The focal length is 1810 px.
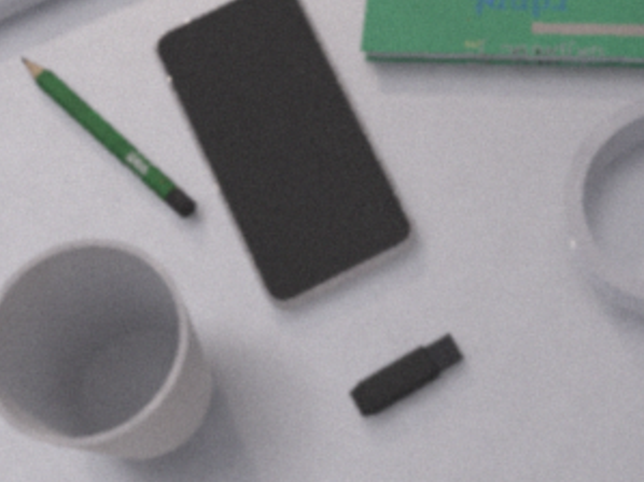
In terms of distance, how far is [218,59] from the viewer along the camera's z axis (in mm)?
806

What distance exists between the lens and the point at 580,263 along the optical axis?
0.74 m

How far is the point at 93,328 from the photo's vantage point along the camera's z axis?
763 mm

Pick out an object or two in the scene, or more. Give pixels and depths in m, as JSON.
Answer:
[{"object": "cup", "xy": [95, 351], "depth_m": 0.774}, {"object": "phone", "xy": [285, 145], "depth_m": 0.785}]

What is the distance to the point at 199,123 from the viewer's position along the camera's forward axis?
798 mm
